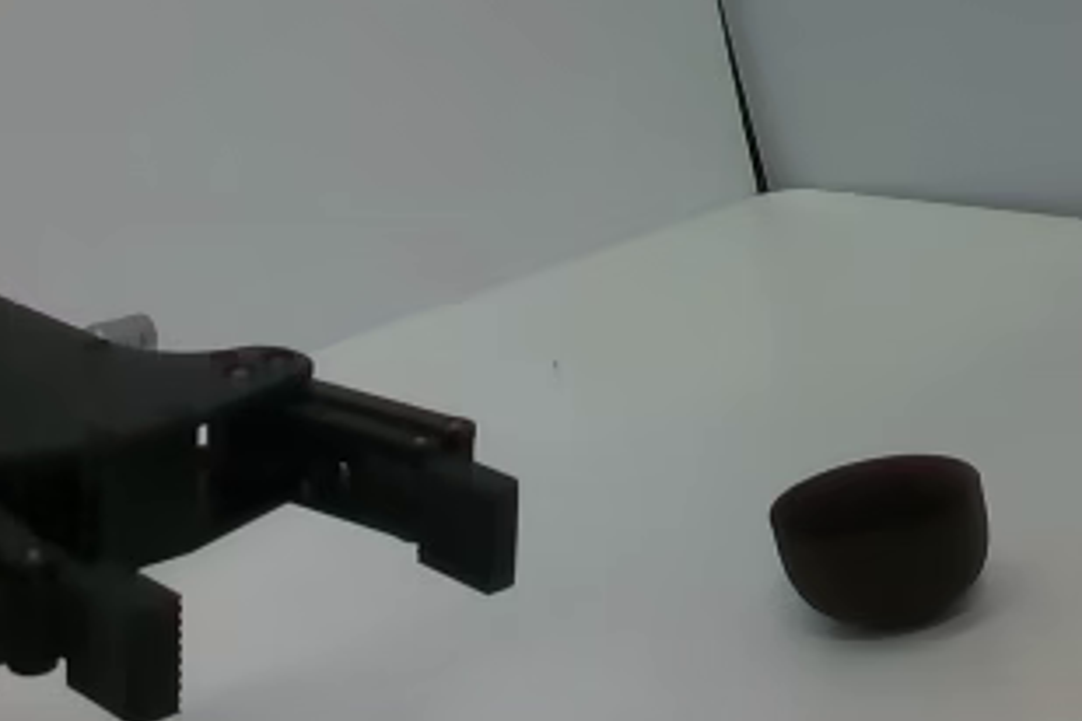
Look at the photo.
Query: Tell me if the teacup would slide into a 3 centimetres opening without touching the sides.
Result: No
Query: What's the distance from my viewpoint to the teacup? Answer in centimetres. Number only.
Result: 48.5
